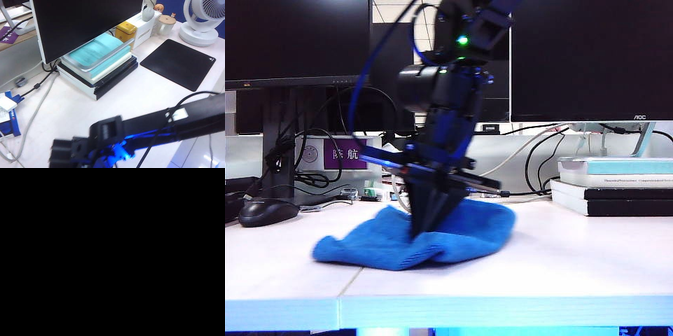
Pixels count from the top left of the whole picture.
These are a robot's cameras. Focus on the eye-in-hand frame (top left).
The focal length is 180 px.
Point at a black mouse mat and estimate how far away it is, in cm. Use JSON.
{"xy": [179, 61], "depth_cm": 88.8}
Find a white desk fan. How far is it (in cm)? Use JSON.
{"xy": [203, 17], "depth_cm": 83.3}
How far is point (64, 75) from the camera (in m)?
0.74
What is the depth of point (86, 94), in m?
0.71
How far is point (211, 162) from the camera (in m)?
1.45
